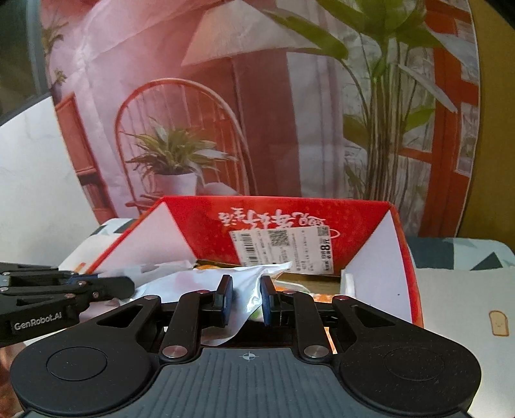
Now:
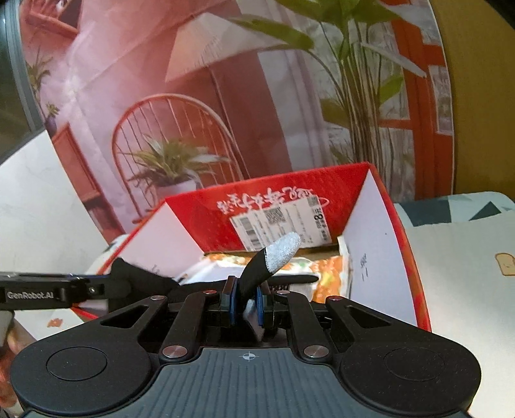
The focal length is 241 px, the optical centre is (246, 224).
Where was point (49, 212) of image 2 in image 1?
[43, 181]
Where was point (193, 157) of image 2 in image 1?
[198, 149]
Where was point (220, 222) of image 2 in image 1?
[218, 233]
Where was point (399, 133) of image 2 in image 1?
[417, 165]
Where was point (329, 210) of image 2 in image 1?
[338, 242]
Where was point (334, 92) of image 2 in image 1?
[360, 109]
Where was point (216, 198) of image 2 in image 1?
[219, 209]
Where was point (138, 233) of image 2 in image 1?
[132, 232]
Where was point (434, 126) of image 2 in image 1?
[454, 164]
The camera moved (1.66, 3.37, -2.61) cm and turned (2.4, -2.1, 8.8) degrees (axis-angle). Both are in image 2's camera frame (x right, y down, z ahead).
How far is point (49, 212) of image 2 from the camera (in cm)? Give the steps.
Same point in image 1: (43, 181)
Lens distortion: too large to triangulate
Depth: about 87.9 cm
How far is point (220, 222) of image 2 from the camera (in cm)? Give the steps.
Same point in image 1: (218, 233)
Lens distortion: small
With the camera's turn undone = (218, 233) rotated by (-2.4, 2.1, -8.8) degrees = (229, 247)
Parallax in y = 247 - 222 = 25 px
Pixels from centre = 247 - 224 = 23 px
Depth = (focal length * move down - pixels from centre * move ahead) / parallax = (241 * 3.37 - 23 * (-2.61)) / 25 = (812.17 - (-60.03)) / 25 = 872.2 / 25 = 34.9 cm
